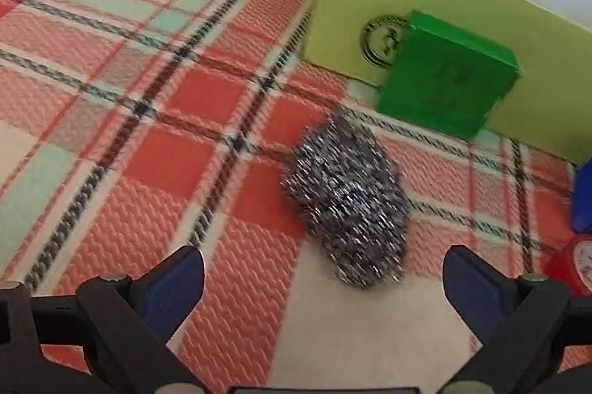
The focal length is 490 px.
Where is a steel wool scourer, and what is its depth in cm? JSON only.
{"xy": [348, 208], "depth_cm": 18.2}
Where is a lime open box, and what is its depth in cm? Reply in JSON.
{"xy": [546, 77], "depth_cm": 26.0}
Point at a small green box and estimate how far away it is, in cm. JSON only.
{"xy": [444, 79], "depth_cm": 25.4}
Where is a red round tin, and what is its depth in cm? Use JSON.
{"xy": [589, 265], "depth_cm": 21.2}
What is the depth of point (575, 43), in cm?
24.2
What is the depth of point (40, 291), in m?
0.148
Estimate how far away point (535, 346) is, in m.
0.070
